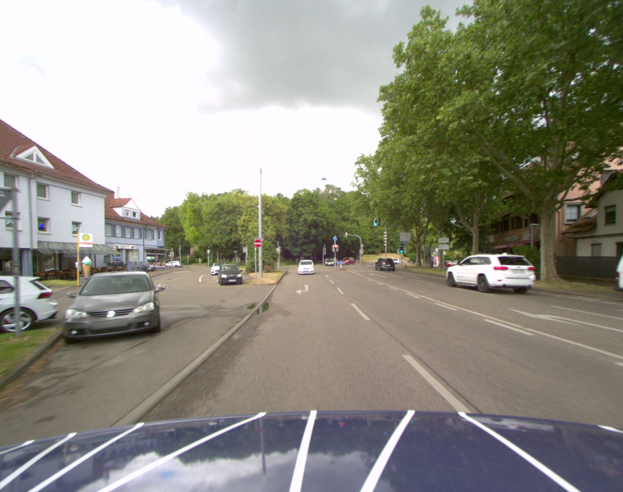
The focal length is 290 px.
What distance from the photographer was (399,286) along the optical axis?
1641cm

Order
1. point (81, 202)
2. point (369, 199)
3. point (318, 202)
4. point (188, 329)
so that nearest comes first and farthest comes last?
1. point (188, 329)
2. point (81, 202)
3. point (369, 199)
4. point (318, 202)

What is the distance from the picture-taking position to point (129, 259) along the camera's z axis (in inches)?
1668

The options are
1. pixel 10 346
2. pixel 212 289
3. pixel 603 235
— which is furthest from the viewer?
pixel 603 235

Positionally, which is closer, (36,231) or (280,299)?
(280,299)

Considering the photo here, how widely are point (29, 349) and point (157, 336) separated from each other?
2.18 m

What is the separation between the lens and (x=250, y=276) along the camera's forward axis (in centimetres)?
2797

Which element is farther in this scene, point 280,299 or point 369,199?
point 369,199

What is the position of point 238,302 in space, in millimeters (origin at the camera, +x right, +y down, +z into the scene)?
(-3224, 2509, 12589)

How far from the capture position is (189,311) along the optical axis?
34.0 ft

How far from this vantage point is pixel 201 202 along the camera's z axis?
79854 mm

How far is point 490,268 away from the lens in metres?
12.3

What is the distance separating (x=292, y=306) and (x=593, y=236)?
2438cm

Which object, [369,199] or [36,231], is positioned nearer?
[36,231]

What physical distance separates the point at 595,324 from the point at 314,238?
2270 inches

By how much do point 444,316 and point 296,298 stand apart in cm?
700

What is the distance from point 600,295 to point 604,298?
83cm

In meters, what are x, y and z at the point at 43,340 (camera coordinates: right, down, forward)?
(-5.96, 2.10, 6.32)

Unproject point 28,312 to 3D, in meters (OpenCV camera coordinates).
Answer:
(-7.01, 1.66, 7.09)

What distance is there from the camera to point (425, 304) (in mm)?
10172

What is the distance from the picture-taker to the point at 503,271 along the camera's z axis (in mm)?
11507

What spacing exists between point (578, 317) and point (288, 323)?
7816 mm

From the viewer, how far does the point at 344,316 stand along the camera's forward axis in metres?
8.60
